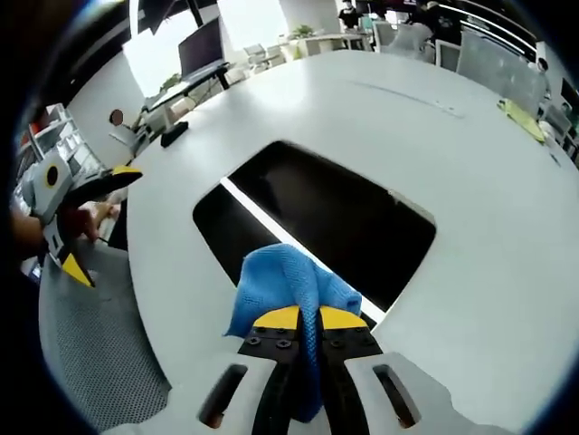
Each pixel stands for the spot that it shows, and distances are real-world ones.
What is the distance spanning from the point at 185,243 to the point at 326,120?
0.263 metres

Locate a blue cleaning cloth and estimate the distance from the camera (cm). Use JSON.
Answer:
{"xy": [285, 281], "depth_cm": 12.2}

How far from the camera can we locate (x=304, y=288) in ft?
0.363

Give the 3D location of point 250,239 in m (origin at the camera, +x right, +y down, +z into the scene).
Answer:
(-0.048, 0.016, 0.172)

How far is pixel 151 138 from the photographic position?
65.77 inches

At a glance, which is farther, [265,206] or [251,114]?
[251,114]

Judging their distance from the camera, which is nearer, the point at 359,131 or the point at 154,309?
the point at 154,309

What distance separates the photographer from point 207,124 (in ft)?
1.253

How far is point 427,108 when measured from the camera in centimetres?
25.6

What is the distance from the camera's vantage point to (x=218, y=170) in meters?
0.253

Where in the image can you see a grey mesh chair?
(90, 344)

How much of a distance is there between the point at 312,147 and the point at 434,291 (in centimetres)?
21.1

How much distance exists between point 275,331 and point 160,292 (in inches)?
6.87

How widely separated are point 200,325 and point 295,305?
10.6 centimetres

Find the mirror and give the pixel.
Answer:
(335, 213)

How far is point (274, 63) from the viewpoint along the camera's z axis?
3.191 m

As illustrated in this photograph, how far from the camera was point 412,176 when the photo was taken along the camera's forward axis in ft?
0.587

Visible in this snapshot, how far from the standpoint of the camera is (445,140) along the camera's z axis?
20.2 centimetres

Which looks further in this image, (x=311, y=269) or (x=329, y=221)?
(x=329, y=221)

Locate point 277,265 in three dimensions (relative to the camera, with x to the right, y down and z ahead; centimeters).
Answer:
(-1.7, 2.9, 12.7)
